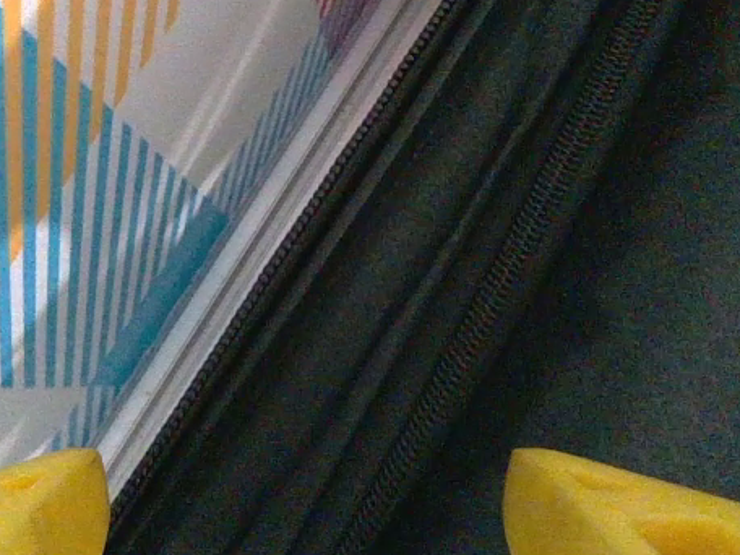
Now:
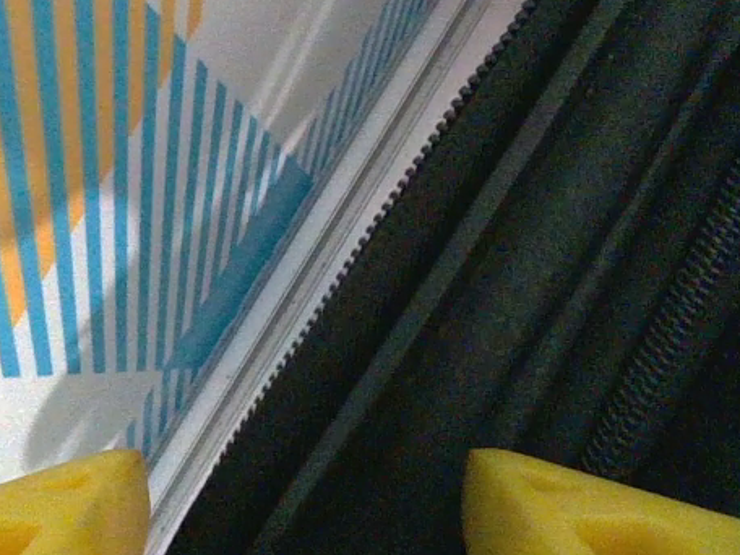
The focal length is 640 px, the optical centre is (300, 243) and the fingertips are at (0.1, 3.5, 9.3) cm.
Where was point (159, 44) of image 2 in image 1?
[91, 112]
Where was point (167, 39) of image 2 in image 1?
[98, 108]
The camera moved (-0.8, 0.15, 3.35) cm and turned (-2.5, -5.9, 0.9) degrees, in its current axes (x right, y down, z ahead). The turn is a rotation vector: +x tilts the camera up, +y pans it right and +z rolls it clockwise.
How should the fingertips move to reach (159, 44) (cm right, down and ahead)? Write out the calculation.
Same point in image 1: (91, 112)
Lens distortion: small
Without the rotation = (91, 112) rotated by (2.5, 5.9, -0.9) degrees = (158, 89)
Parallax in y = 89 − 44 = 45 px
Pixels from centre = 89 − 243 = -154 px
Depth = (focal length × move down − pixels from centre × move ahead) ÷ parallax = (640 × 0.15 − (-154) × 3.35) ÷ 45 = (96 − (-515.9)) ÷ 45 = 611.9 ÷ 45 = 13.6 cm
Right of the camera = (x − centre x) × depth ÷ focal length = (159 − 300) × 13.6 ÷ 640 = -3.0 cm
Down from the camera = (y − centre y) × depth ÷ focal length = (44 − 243) × 13.6 ÷ 640 = -4.2 cm
From the fingertips = (right, down, depth) − fingertips = (-3.0, -4.2, 13.6) − (0.1, 3.5, 9.3) = (-3.1, -7.7, 4.3) cm
Is that point where the fingertips would close? no
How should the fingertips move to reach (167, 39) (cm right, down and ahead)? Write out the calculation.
Same point in image 1: (98, 108)
Lens distortion: small
Without the rotation = (98, 108) rotated by (2.5, 5.9, -0.9) degrees = (165, 85)
Parallax in y = 85 − 39 = 46 px
Pixels from centre = 85 − 243 = -158 px
Depth = (focal length × move down − pixels from centre × move ahead) ÷ parallax = (640 × 0.15 − (-158) × 3.35) ÷ 46 = (96 − (-529.3)) ÷ 46 = 625.3 ÷ 46 = 13.6 cm
Right of the camera = (x − centre x) × depth ÷ focal length = (167 − 300) × 13.6 ÷ 640 = -2.8 cm
Down from the camera = (y − centre y) × depth ÷ focal length = (39 − 243) × 13.6 ÷ 640 = -4.3 cm
From the fingertips = (right, down, depth) − fingertips = (-2.8, -4.3, 13.6) − (0.1, 3.5, 9.3) = (-2.9, -7.8, 4.3) cm
Is that point where the fingertips would close? no
